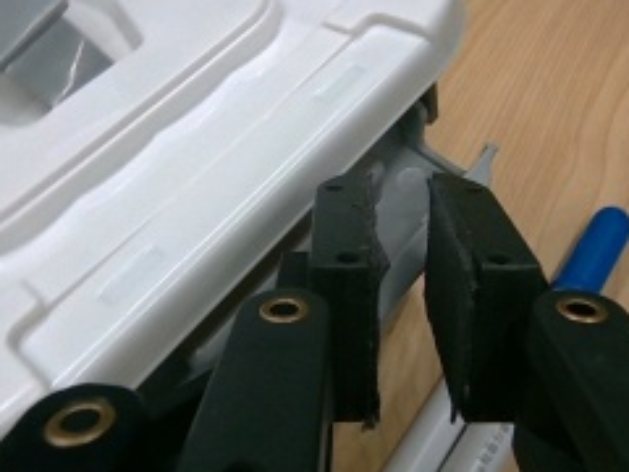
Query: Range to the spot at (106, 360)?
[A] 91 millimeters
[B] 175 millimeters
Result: A
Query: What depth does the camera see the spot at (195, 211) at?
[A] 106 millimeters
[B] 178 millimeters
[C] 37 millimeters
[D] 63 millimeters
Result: A
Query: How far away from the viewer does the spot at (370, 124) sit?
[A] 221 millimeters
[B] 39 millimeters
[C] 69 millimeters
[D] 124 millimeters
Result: D
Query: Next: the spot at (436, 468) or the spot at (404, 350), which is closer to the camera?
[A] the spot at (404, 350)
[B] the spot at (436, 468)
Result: B
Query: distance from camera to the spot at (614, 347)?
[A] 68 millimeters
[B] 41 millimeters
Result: A
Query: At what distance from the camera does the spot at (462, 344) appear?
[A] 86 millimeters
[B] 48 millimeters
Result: A
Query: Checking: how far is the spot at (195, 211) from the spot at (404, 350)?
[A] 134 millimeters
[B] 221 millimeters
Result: A
